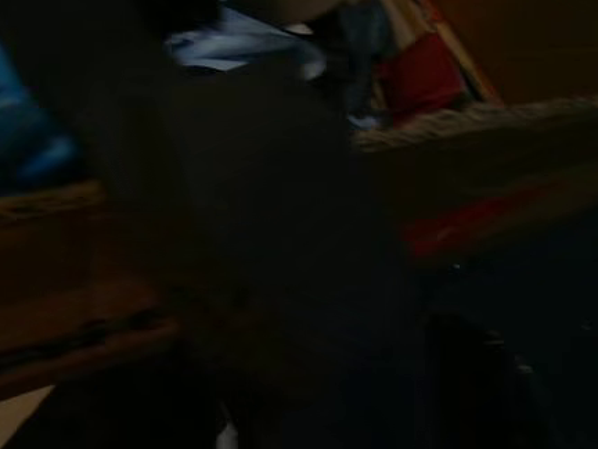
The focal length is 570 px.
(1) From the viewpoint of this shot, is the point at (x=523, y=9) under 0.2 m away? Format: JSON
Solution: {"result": false}
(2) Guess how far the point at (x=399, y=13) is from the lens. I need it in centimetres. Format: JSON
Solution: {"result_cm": 29.4}
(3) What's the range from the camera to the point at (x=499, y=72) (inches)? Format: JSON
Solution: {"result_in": 15.1}
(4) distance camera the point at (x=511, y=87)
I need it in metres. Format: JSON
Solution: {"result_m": 0.379}
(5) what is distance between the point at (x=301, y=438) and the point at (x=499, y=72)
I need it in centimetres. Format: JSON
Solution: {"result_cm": 37.0}
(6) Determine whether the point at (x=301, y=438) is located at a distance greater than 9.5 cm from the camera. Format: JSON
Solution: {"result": false}
